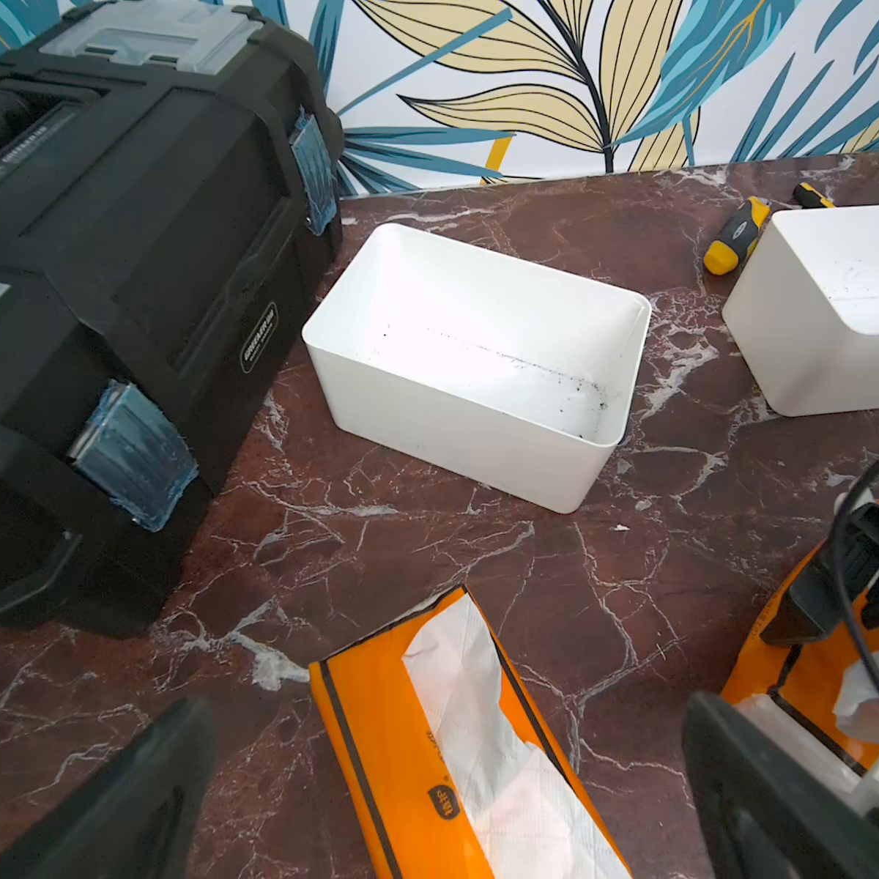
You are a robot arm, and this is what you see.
Seen in this image, does the orange pack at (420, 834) lie right or left of the gripper?
=> left
Does a forward move of 10 centimeters leave the gripper's fingertips short of the tissue box at (469, 798)?
=> No
State whether the gripper appears to the left or right of the white tissue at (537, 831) in the photo.
=> left
If the camera-carrying gripper advances 2 centimeters, do the fingertips travel past the point even with the white tissue?
=> No
If the gripper moves 2 centimeters forward, will its fingertips overshoot the orange pack?
=> No
